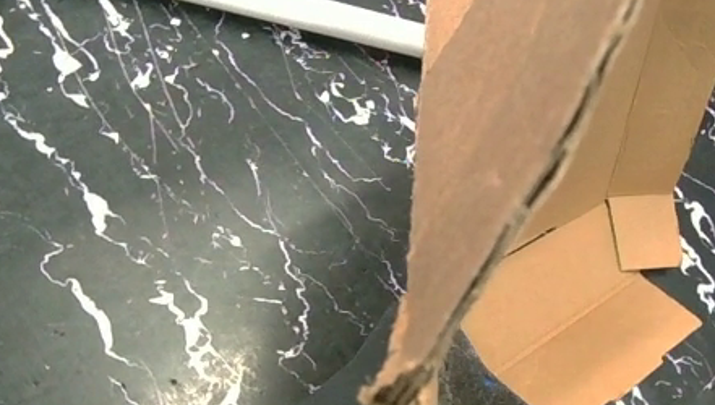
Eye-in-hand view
Prompt: Is the point at column 307, row 208 more than 1 meter from where the picture was taken? Reply YES or NO.
Response: NO

Prompt: distance the point at column 31, row 117 and the point at column 161, row 60
Response: Looks like 0.092 meters.

Prompt: Checking: how far is the point at column 201, row 363 from my camera right now?
Response: It's roughly 0.425 meters from the lens.

